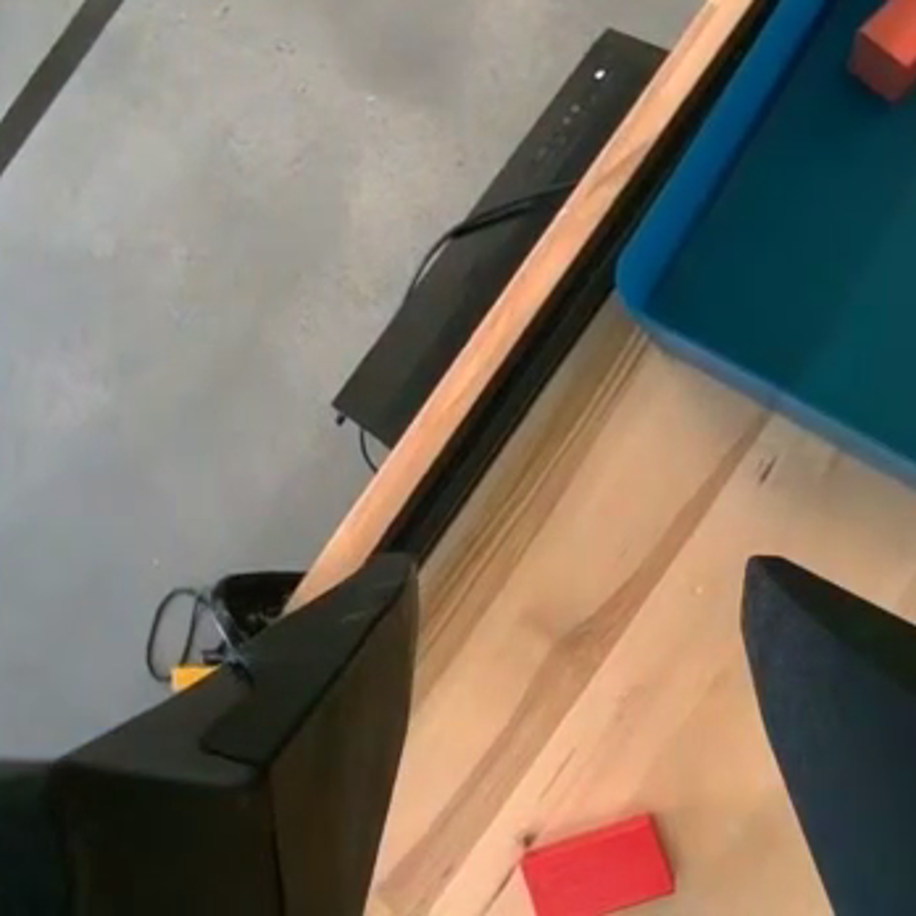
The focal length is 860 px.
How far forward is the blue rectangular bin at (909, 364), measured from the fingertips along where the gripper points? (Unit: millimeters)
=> around 274 mm
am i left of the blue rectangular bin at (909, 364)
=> yes
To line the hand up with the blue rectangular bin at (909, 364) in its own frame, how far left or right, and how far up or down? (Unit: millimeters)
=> 163 mm to the right, 38 mm down
